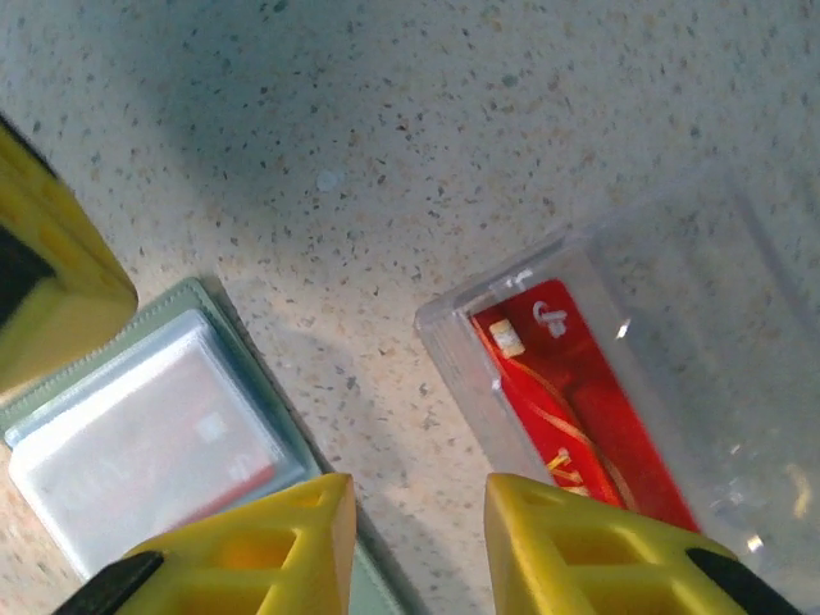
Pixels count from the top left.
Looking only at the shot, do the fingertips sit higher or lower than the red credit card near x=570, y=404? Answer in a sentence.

In the shot, the fingertips appear lower than the red credit card near x=570, y=404.

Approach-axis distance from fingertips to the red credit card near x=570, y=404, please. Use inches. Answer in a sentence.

The red credit card near x=570, y=404 is 1.8 inches ahead.

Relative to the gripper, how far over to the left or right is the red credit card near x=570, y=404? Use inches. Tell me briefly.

Looks like 1.7 inches to the right.

